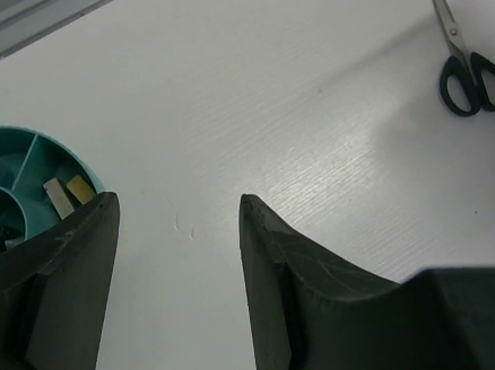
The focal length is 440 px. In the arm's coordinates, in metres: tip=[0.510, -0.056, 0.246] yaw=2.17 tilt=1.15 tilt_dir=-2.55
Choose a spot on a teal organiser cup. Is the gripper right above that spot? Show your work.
Teal organiser cup: pixel (36, 159)
Going straight down, the gripper lands at: (181, 245)
Error right in the picture: about -0.103 m
Error up in the picture: about 0.056 m
Picture right, in the arm's axes = (cos(yaw), sin(yaw)) = (cos(2.17), sin(2.17)) = (-0.564, 0.826)
Picture up, in the arm's axes = (-sin(yaw), cos(yaw)) = (-0.826, -0.564)
Move = error right * picture right + error up * picture up = -0.103 * (-0.564, 0.826) + 0.056 * (-0.826, -0.564) = (0.012, -0.117) m
Goal = tip + move = (0.510, -0.056) + (0.012, -0.117) = (0.522, -0.173) m
Length of the move = sqrt(0.012^2 + (-0.117)^2) = 0.118 m
Lined up (within 0.02 m)? 0.118 >= 0.02, so no
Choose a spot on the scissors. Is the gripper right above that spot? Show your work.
Scissors: pixel (466, 65)
Going straight down, the gripper lands at: (181, 245)
Error right in the picture: about 0.273 m
Error up in the picture: about 0.168 m
Picture right, in the arm's axes = (cos(yaw), sin(yaw)) = (cos(2.17), sin(2.17)) = (-0.564, 0.826)
Picture up, in the arm's axes = (-sin(yaw), cos(yaw)) = (-0.826, -0.564)
Move = error right * picture right + error up * picture up = 0.273 * (-0.564, 0.826) + 0.168 * (-0.826, -0.564) = (-0.293, 0.131) m
Goal = tip + move = (0.510, -0.056) + (-0.293, 0.131) = (0.217, 0.075) m
Length of the move = sqrt((-0.293)^2 + 0.131^2) = 0.321 m
Lined up (within 0.02 m)? 0.321 >= 0.02, so no
